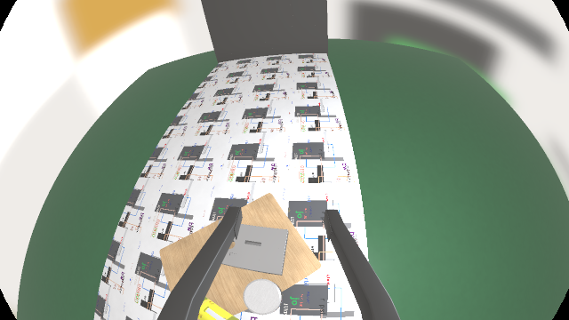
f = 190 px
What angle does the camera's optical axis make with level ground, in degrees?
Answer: 49
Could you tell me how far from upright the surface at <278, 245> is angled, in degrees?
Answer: 90
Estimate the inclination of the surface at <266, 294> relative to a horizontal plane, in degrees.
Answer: 0
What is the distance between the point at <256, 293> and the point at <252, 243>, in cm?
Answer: 13
